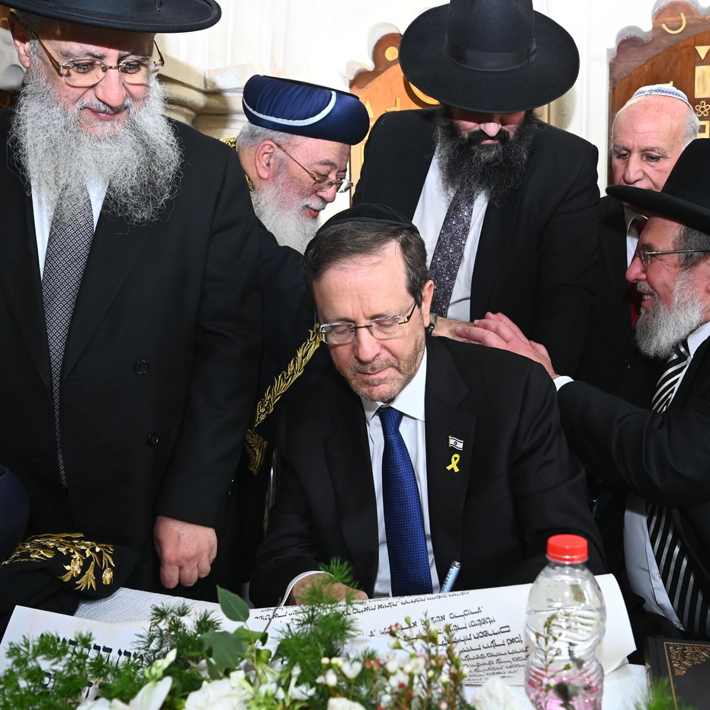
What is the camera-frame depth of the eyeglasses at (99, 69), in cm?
102.5
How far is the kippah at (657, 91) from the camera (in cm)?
146.0
